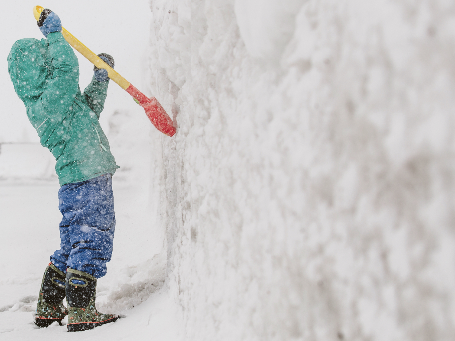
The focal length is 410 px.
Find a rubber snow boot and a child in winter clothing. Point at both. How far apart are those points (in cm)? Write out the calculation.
Rubber snow boot: pixel (51, 297), depth: about 152.9 cm
Child in winter clothing: pixel (73, 169), depth: about 146.8 cm
Gap in the image plane: about 48.9 cm
Depth gap = 152.9 - 146.8 = 6.1 cm
Distance = sqrt(gap in the image plane^2 + depth gap^2) = sqrt(48.9^2 + 6.1^2) = 49.3 cm
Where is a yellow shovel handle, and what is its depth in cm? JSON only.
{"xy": [87, 53], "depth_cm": 153.0}
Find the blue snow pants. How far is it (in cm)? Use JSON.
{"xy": [86, 226], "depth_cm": 143.4}
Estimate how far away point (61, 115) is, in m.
1.46
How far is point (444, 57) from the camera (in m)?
0.53
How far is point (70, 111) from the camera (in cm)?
149.8
